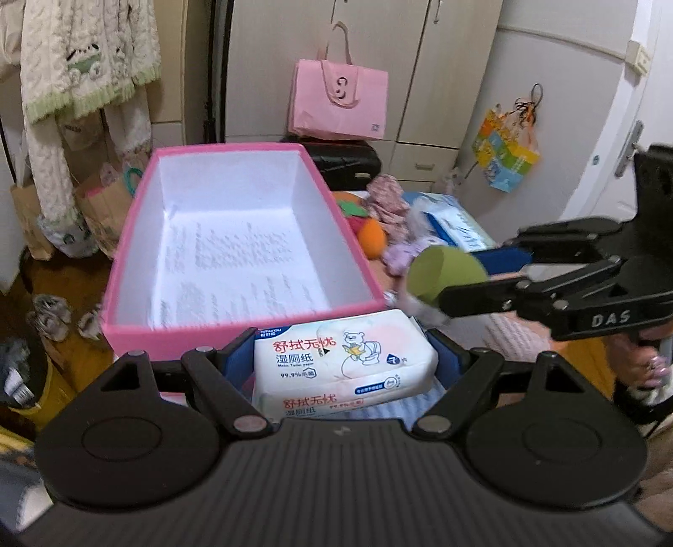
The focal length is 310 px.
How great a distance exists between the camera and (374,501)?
0.038 m

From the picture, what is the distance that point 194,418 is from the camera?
57 millimetres

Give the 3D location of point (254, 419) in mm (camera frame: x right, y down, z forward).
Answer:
(-19, 35, 61)

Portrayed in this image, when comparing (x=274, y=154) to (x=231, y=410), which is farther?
(x=274, y=154)

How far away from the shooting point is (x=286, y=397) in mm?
106

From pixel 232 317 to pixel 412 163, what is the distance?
1.228m

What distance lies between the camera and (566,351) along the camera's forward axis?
1.186 meters

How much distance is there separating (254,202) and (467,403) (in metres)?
0.433

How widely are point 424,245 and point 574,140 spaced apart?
79.4cm

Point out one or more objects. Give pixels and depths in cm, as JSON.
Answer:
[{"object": "sponge", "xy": [445, 274], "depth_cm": 17.4}, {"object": "pink bag", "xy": [338, 102], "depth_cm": 95.1}, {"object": "patterned cloth toy", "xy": [386, 198], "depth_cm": 44.0}, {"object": "open pink box", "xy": [138, 210], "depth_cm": 26.5}, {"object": "blue tissue pack", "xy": [455, 223], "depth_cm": 45.3}]

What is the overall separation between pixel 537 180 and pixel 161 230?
1.110 metres

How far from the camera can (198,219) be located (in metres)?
0.423

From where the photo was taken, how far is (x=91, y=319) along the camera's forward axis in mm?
864

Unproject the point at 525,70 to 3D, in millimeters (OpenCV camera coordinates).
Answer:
(716, -733, 891)

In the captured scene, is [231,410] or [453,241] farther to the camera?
[453,241]

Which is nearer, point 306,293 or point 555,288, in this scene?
point 555,288

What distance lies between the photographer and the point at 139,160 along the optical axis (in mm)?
933

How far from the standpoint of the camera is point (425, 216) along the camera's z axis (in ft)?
1.482
